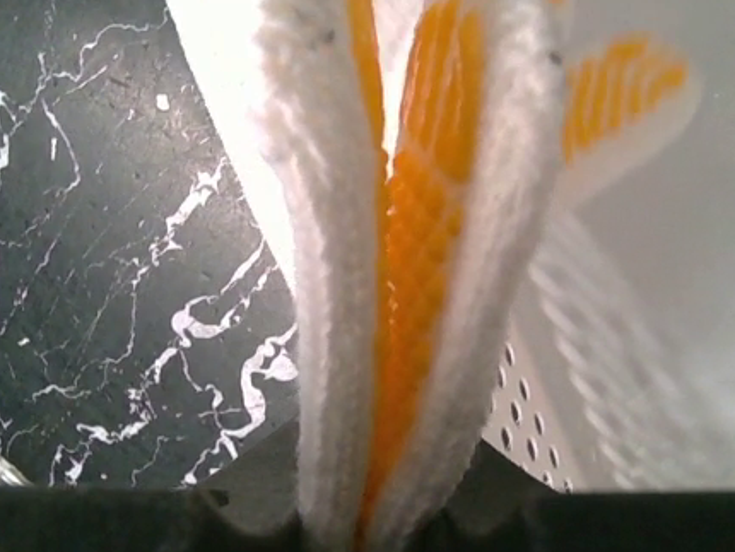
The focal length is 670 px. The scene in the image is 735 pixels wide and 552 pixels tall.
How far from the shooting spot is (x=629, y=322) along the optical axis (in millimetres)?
239

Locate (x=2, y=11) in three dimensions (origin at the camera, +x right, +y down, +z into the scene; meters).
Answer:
(-0.154, -0.112, 0.287)

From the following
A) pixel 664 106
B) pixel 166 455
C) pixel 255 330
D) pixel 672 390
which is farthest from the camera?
pixel 166 455

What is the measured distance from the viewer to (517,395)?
26.7 cm

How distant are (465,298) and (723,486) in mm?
228

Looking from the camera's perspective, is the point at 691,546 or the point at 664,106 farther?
the point at 664,106

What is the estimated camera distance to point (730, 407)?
9.34 inches

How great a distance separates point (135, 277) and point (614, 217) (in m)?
0.213

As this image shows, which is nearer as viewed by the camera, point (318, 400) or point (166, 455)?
point (318, 400)

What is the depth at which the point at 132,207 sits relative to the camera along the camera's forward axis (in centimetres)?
30.1

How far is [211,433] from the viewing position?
1.103 feet

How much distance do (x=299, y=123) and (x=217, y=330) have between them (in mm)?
252

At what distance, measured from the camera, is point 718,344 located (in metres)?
0.231

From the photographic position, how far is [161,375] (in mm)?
333

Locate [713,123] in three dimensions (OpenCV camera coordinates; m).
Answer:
(0.109, -0.048, 0.207)

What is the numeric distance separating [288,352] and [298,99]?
0.240 meters

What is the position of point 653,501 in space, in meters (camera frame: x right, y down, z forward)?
(0.014, 0.011, 0.032)

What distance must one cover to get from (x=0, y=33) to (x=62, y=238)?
92 mm

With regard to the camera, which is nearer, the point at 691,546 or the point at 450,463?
the point at 691,546

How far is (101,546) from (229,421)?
308 millimetres

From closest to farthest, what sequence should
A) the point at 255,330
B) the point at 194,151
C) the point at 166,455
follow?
the point at 194,151, the point at 255,330, the point at 166,455

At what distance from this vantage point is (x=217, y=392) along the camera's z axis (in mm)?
324

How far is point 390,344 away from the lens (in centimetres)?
8.0
